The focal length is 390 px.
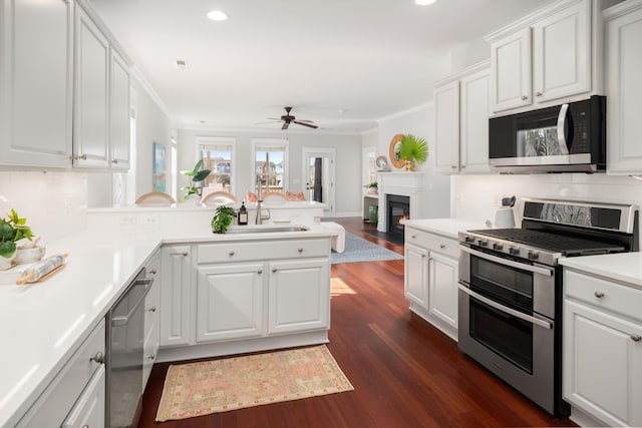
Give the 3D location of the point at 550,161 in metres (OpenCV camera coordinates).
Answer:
(1.41, -0.32, 2.40)

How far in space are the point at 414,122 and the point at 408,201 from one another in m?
1.55

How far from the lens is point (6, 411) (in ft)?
2.29

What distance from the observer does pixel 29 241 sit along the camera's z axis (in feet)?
5.80

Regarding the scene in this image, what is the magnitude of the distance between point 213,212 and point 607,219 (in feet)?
8.70

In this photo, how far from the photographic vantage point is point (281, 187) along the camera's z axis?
10805 mm

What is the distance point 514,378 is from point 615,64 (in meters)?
1.84

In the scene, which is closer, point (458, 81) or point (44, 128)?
point (44, 128)

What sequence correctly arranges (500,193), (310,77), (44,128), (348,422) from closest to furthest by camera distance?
(44,128) → (348,422) → (500,193) → (310,77)

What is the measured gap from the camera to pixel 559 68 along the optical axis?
93.1 inches

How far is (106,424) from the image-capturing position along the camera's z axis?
1335 millimetres

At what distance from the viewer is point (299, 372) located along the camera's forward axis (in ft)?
8.30

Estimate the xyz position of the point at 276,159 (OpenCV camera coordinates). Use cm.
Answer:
(-124, -151, 1084)

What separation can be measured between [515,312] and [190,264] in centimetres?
203

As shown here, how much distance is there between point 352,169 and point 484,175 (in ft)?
26.4

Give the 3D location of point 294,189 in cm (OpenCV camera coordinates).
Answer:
(-75, -68, 1095)

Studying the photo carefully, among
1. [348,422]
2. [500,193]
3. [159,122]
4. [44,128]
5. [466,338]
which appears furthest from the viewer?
[159,122]

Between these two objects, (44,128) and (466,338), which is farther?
(466,338)

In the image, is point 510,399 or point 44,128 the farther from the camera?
point 510,399

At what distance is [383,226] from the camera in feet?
28.1

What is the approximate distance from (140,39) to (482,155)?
332cm

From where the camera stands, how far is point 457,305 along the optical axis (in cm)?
282

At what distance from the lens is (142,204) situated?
337cm
